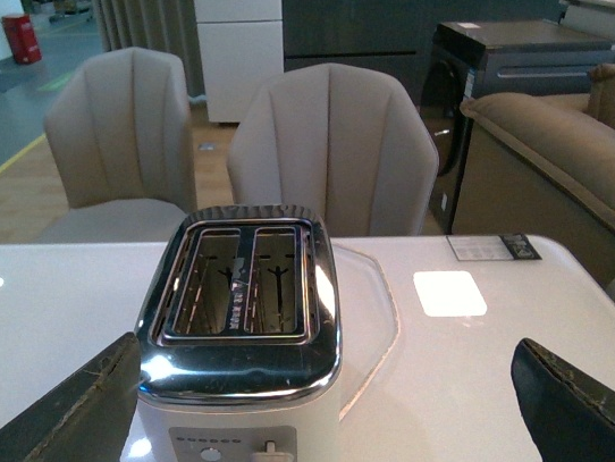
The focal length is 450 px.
Looking through the camera, pixel (199,406) is about 0.270 m away.
From where the picture was taken, pixel (99,330) is about 0.582 m away.
Comparing how far pixel (371,112) and pixel (355,252) are from the camera, the farther is pixel (371,112).
Between pixel (369,444) and pixel (355,252), the distance is 0.333 m.
The estimated distance from pixel (99,330) to pixel (199,406) is 0.377 m.
The real-world distance between pixel (371,112) and pixel (186,403) is approximately 0.942 m.
Of pixel (285,119) and pixel (186,403), the camera is closer to pixel (186,403).
Pixel (369,444) is at a depth of 0.447 m.
